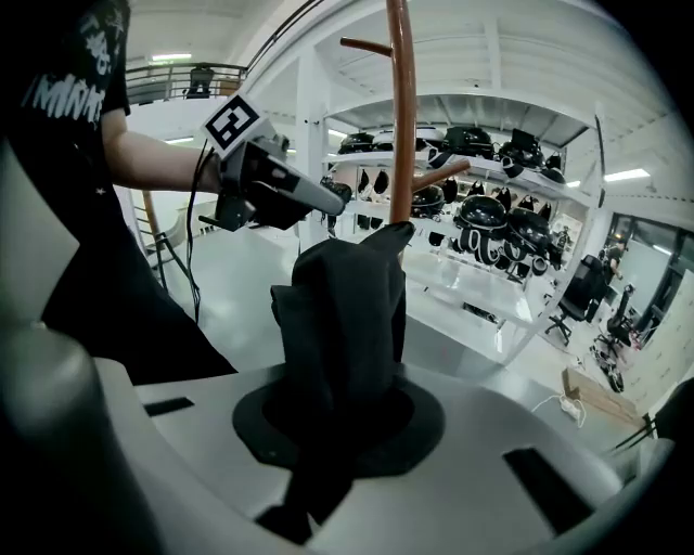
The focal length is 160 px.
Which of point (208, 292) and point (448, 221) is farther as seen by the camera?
point (208, 292)

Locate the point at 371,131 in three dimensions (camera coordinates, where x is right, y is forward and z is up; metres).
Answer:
(0.262, 1.487, 1.640)

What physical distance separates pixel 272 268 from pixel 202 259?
4.469 feet

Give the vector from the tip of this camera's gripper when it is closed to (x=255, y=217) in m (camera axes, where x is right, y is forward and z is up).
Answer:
(-0.120, 0.093, 0.134)

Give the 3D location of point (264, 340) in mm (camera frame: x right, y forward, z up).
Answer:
(-597, 1044, -458)

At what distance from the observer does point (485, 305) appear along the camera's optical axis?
0.866 metres

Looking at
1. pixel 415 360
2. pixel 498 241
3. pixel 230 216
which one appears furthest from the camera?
pixel 415 360

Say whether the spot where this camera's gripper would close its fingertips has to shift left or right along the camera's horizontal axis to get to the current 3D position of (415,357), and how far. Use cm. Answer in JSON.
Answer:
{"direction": "right", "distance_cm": 45.4}

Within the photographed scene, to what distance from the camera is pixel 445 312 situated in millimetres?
1496

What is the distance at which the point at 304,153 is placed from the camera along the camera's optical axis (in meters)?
1.309

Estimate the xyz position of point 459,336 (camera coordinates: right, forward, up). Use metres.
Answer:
(0.946, 1.195, -0.514)

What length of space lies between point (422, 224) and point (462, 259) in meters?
0.853

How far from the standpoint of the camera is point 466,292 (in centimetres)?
98.0

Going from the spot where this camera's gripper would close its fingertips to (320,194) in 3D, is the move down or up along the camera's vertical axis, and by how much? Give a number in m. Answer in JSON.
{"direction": "up", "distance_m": 0.145}

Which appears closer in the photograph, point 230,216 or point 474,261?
point 230,216

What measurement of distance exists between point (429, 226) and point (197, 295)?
216.6cm

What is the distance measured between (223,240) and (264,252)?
54.70 inches

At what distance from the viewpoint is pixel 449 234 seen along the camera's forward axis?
922mm

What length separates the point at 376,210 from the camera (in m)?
1.226

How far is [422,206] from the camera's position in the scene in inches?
40.53

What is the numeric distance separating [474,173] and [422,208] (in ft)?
2.098

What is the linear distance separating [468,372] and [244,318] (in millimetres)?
1713

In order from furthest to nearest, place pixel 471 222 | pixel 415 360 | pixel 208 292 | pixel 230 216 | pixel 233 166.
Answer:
pixel 208 292, pixel 415 360, pixel 471 222, pixel 230 216, pixel 233 166

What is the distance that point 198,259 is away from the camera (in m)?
2.041

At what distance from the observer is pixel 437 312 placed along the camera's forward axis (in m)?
1.492

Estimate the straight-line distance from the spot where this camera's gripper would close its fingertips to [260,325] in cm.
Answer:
129.1
